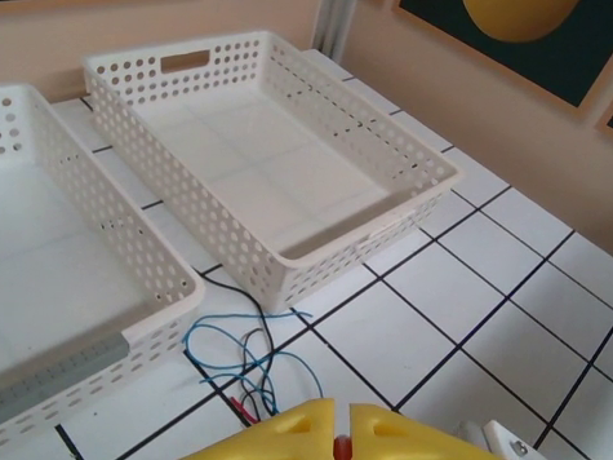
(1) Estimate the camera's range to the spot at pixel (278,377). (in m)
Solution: 0.405
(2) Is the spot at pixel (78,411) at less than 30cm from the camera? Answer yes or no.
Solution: No
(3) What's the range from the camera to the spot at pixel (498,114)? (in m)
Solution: 0.728
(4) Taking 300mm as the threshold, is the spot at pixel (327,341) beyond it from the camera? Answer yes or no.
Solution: Yes
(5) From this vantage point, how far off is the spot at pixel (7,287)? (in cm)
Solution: 41.0
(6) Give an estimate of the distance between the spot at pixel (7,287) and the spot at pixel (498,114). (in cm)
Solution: 64.1
